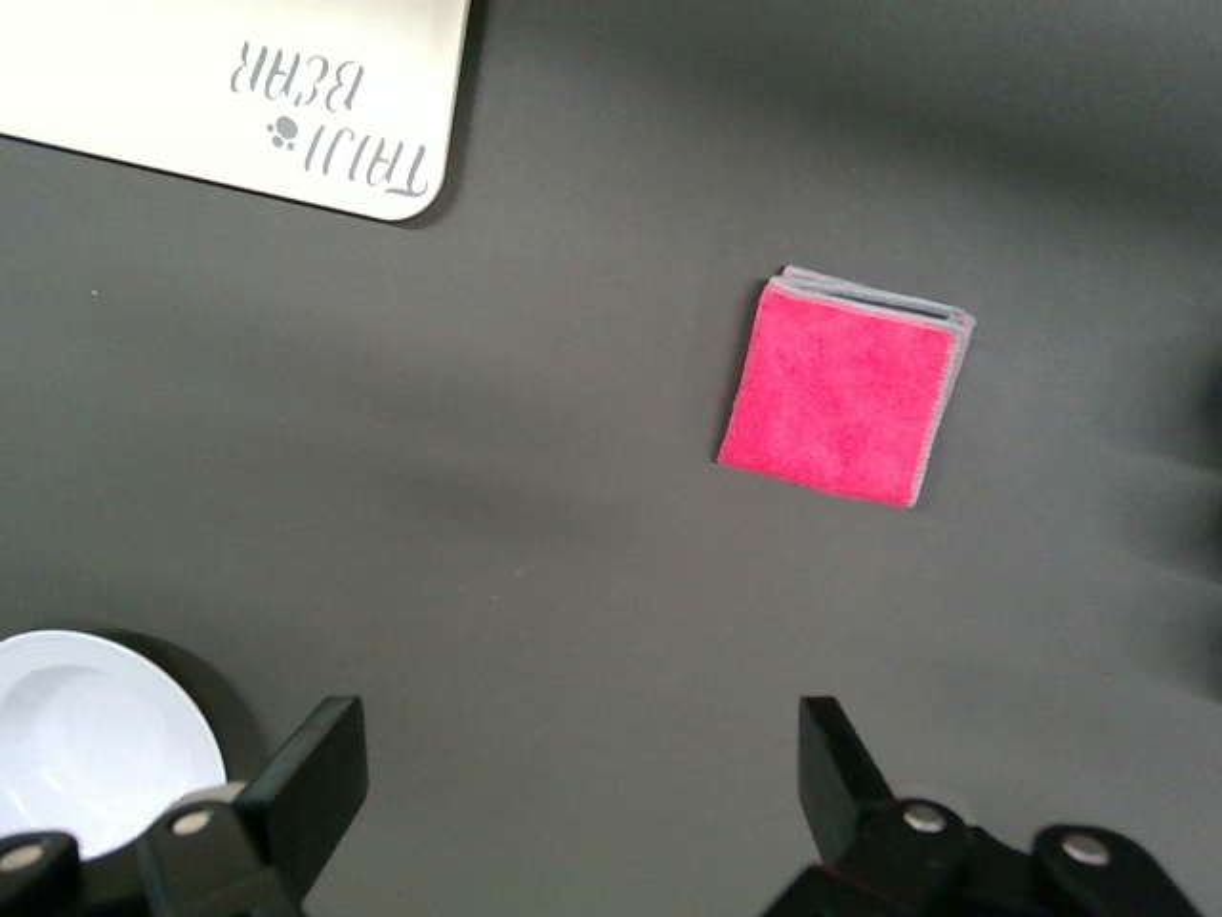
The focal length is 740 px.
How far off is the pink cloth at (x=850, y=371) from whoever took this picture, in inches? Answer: 16.9 inches
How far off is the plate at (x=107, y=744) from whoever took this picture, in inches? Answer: 22.2 inches
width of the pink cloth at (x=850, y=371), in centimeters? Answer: 11.7 centimeters
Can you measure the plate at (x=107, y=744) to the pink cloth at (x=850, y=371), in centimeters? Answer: 60.8 centimeters
